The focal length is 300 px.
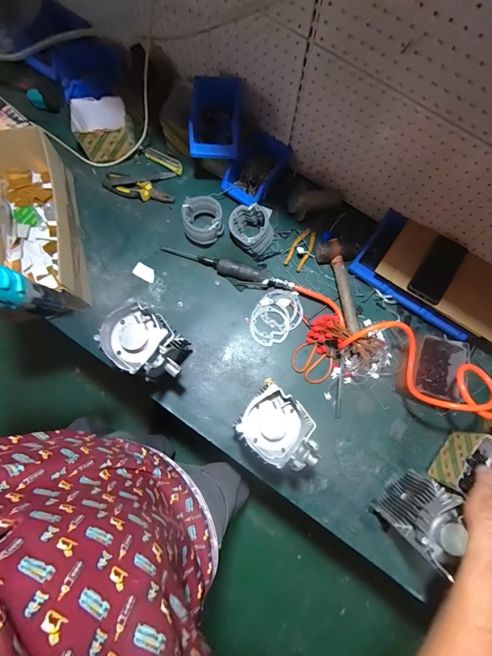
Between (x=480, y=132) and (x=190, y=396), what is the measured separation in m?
0.784

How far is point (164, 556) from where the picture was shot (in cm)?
25.1

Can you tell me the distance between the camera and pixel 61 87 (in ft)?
2.776

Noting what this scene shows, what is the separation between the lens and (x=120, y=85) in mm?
803

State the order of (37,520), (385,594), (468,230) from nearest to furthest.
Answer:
(37,520) → (468,230) → (385,594)

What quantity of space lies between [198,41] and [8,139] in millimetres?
487

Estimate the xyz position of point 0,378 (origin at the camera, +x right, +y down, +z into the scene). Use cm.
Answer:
(-111.3, 23.6, 138.0)

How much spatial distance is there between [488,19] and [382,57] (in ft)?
0.513

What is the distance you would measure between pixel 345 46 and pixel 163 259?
58.2cm

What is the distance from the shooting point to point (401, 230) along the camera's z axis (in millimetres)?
773

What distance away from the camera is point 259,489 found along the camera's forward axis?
130.8 cm

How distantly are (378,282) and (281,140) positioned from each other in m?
0.470

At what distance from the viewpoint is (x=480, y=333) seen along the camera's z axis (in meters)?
0.682

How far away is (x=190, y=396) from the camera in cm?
72.9

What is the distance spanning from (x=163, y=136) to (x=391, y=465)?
1.093m

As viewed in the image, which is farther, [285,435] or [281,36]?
[281,36]

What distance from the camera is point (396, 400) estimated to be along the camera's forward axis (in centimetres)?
71.9

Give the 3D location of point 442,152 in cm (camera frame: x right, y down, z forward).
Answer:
(39.6, -35.0, 60.3)

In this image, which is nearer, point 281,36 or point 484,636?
point 484,636

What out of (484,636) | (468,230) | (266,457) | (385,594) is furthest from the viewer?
(385,594)

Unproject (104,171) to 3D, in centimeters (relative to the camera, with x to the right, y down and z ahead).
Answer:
(-39.5, -43.7, 86.9)

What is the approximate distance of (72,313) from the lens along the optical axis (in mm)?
774

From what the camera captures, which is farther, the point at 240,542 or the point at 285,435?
the point at 240,542
